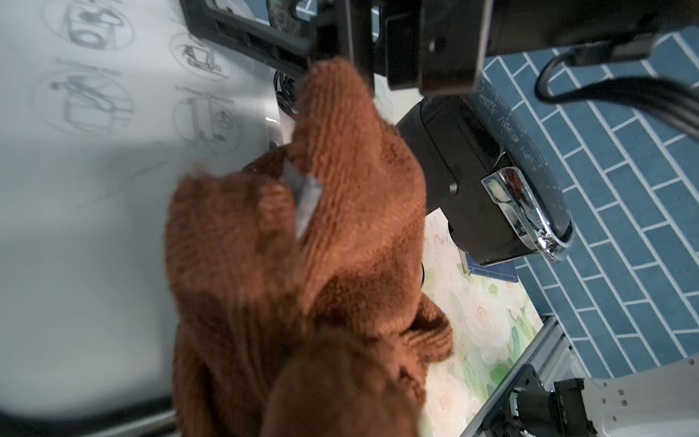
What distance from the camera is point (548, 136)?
633 millimetres

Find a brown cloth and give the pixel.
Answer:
[291, 262]

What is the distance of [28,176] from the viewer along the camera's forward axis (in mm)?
66

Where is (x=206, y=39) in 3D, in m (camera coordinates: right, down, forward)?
(-0.056, -0.065, 0.100)

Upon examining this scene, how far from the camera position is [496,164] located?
0.246 m

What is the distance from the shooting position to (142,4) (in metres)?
0.099

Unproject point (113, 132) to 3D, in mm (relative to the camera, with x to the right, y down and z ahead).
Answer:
(-80, -27, 84)

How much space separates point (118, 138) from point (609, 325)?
868mm

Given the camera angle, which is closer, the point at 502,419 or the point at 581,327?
the point at 502,419

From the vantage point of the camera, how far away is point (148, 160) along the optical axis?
8.7 cm

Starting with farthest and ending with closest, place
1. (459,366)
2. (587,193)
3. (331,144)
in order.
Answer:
(587,193) > (459,366) > (331,144)

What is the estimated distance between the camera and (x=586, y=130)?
23.14 inches

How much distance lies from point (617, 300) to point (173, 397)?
820 millimetres

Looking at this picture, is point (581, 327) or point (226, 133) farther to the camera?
point (581, 327)

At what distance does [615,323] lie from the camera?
0.597 m

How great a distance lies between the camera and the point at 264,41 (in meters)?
0.104

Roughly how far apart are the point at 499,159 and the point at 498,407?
0.215m
